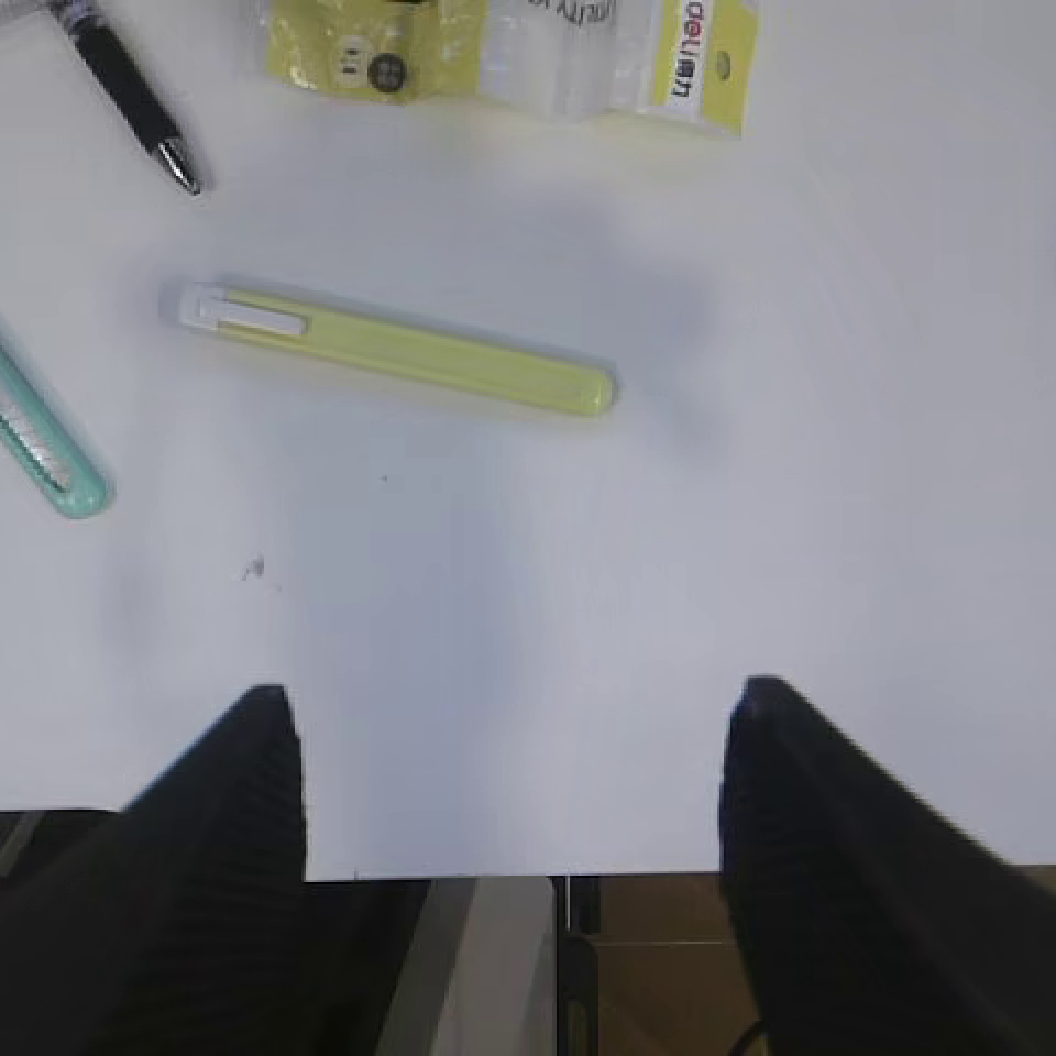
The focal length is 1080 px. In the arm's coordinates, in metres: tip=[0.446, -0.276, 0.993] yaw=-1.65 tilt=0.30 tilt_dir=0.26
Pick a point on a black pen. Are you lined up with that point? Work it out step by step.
Black pen: at (166, 130)
Where the gripper would land: (561, 473)
Offset right in the image ~ -0.115 m
Offset up in the image ~ 0.099 m
Image right, in the arm's axes = (cos(yaw), sin(yaw)) = (cos(-1.65), sin(-1.65)) = (-0.079, -0.997)
Image up, in the arm's axes = (-sin(yaw), cos(yaw)) = (0.997, -0.079)
Move = offset right * image right + offset up * image up = -0.115 * (-0.079, -0.997) + 0.099 * (0.997, -0.079) = (0.108, 0.107) m
Goal = tip + move = (0.446, -0.276) + (0.108, 0.107) = (0.554, -0.169) m
Length of the move = sqrt(0.108**2 + 0.107**2) = 0.152 m
Lined up (within 0.02 m)? 0.152 >= 0.02, so no
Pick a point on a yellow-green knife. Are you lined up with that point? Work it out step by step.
Yellow-green knife: at (322, 331)
Where the gripper would land: (561, 473)
Offset right in the image ~ -0.070 m
Offset up in the image ~ 0.042 m
Image right, in the arm's axes = (cos(yaw), sin(yaw)) = (cos(-1.65), sin(-1.65)) = (-0.079, -0.997)
Image up, in the arm's axes = (-sin(yaw), cos(yaw)) = (0.997, -0.079)
Move = offset right * image right + offset up * image up = -0.070 * (-0.079, -0.997) + 0.042 * (0.997, -0.079) = (0.047, 0.066) m
Goal = tip + move = (0.446, -0.276) + (0.047, 0.066) = (0.493, -0.210) m
Length of the move = sqrt(0.047**2 + 0.066**2) = 0.081 m
Lined up (within 0.02 m)? 0.081 >= 0.02, so no
